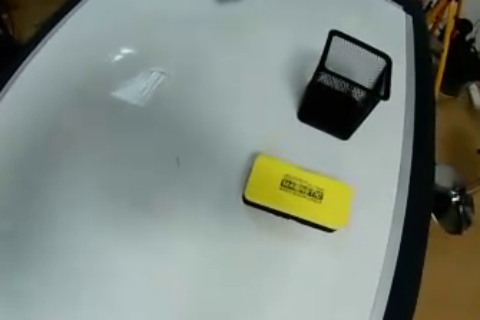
Q1. how long the yellow eraser located at [282, 190] is? No need to be exact.
A1. Somewhere around 11 cm.

Q2. Tell me the distance from the camera to the yellow eraser located at [282, 190]. No need to be exact.
A2. That's 30 cm.

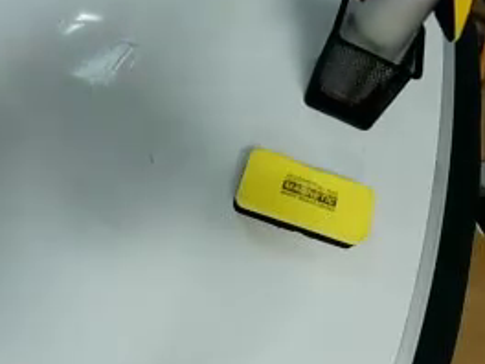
Q3. Tell me the distance from the camera to the yellow eraser located at [285, 193]. No need to be exact.
A3. That's 30 cm.

